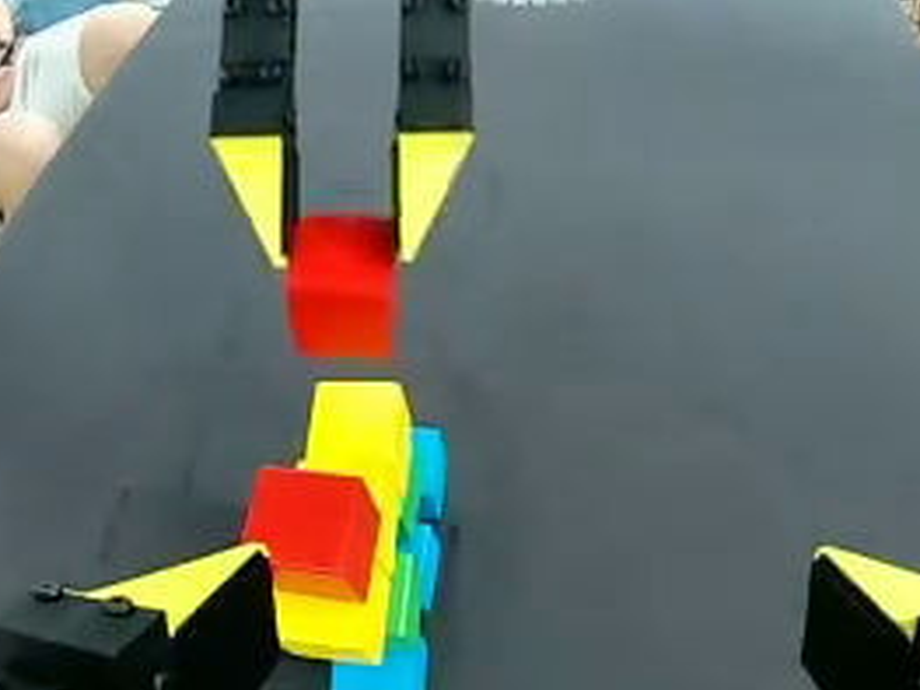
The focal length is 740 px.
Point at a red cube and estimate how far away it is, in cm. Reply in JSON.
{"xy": [344, 253], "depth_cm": 20.8}
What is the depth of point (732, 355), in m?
0.361
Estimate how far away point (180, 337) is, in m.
0.367
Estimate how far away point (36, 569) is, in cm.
27.9
